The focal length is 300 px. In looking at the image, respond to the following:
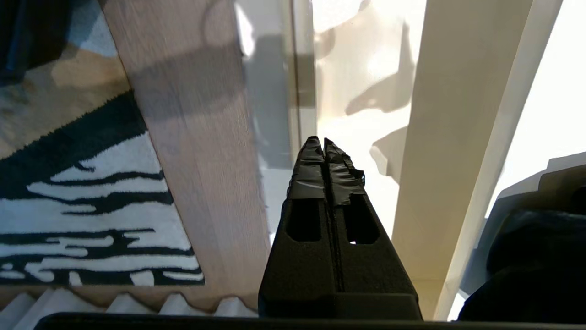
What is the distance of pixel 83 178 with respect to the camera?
68.8cm

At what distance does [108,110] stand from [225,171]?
10.37 inches

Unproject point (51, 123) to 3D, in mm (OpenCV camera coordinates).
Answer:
(-510, -89, 617)

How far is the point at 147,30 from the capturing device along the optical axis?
1.692ft

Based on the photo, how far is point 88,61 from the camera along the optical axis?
547 millimetres

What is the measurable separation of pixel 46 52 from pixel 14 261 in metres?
0.747

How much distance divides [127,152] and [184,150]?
0.416 feet

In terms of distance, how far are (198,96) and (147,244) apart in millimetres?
461

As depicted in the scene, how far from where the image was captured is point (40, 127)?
0.622 meters

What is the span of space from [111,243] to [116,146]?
31.6 centimetres

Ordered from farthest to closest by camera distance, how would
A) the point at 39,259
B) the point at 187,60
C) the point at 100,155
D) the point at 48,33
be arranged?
the point at 39,259 → the point at 100,155 → the point at 187,60 → the point at 48,33

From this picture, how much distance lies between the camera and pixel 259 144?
0.625m

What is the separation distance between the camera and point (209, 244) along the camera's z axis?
787 millimetres

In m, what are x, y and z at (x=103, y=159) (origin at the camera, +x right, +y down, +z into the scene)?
(-0.425, -0.014, 0.658)

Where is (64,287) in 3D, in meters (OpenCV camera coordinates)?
(-0.709, 0.377, 0.909)

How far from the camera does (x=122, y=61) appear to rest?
1.789 ft

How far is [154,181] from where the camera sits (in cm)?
68.3

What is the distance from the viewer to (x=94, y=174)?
0.680 metres

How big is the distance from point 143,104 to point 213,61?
0.575 feet

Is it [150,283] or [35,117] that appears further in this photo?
[150,283]

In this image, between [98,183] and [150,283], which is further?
[150,283]

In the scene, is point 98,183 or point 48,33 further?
point 98,183

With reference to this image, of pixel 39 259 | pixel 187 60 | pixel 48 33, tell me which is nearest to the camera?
pixel 48 33
